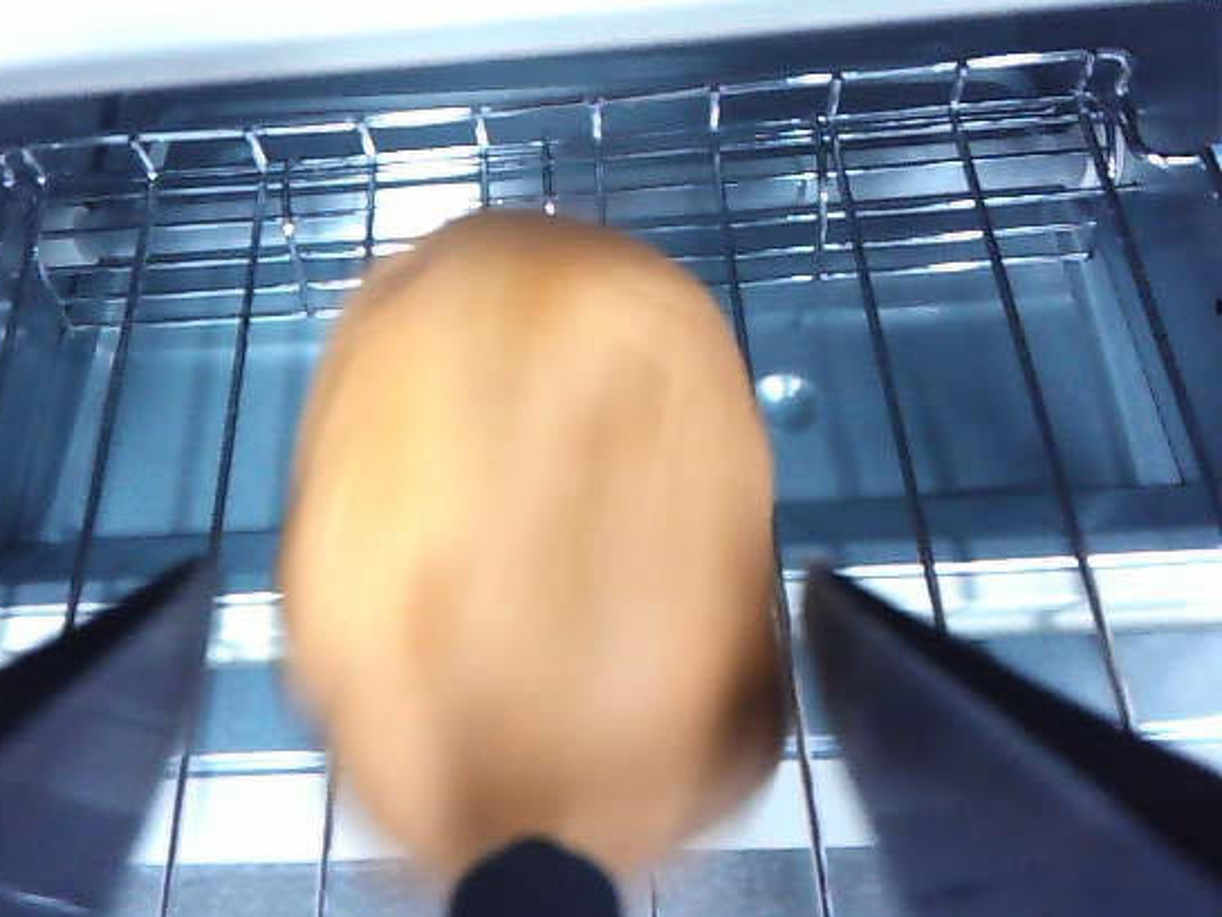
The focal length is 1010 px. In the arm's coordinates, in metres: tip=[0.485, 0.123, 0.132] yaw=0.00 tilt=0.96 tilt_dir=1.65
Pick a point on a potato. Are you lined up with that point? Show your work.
Potato: pixel (539, 548)
Going straight down, the gripper lands at: (521, 579)
Error right in the picture ≈ 0.006 m
Error up in the picture ≈ -0.019 m, ignoring height (the point only appears above the landing spot because of the viewpoint)
Picture right, in the arm's axes = (cos(yaw), sin(yaw)) = (cos(0.00), sin(0.00)) = (1.000, 0.000)
Picture up, in the arm's axes = (-sin(yaw), cos(yaw)) = (0.000, 1.000)
Move = error right × picture right + error up × picture up = 0.006 × (1.000, 0.000) + (-0.019) × (0.000, 1.000) = (0.006, -0.019) m
Target = tip + move = (0.485, 0.123) + (0.006, -0.019) = (0.491, 0.104) m
Length of the move = √(0.006² + (-0.019)²) = 0.01992 m
Lined up (within 0.02 m)? 0.01992 < 0.02, so yes
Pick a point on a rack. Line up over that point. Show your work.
Rack: pixel (954, 187)
Going straight down, the gripper lands at: (521, 579)
Error right in the picture ≈ 0.100 m
Error up in the picture ≈ 0.128 m
Picture right, in the arm's axes = (cos(yaw), sin(yaw)) = (cos(0.00), sin(0.00)) = (1.000, 0.000)
Picture up, in the arm's axes = (-sin(yaw), cos(yaw)) = (0.000, 1.000)
Move = error right × picture right + error up × picture up = 0.100 × (1.000, 0.000) + 0.128 × (0.000, 1.000) = (0.100, 0.128) m
Target = tip + move = (0.485, 0.123) + (0.100, 0.128) = (0.585, 0.251) m
Length of the move = √(0.100² + 0.128²) = 0.162 m
Already lined up (within 0.02 m)? 0.162 ≥ 0.02, so no
